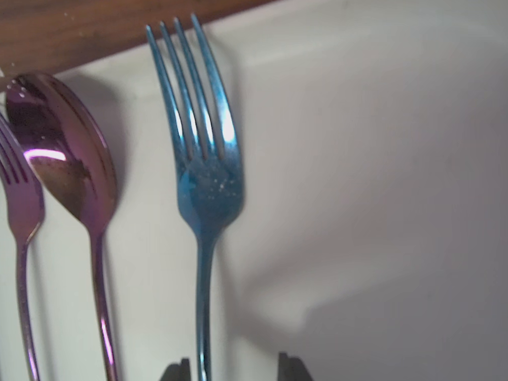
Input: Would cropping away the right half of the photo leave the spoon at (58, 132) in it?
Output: yes
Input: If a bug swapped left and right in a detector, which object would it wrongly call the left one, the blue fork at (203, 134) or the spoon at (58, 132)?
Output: the blue fork
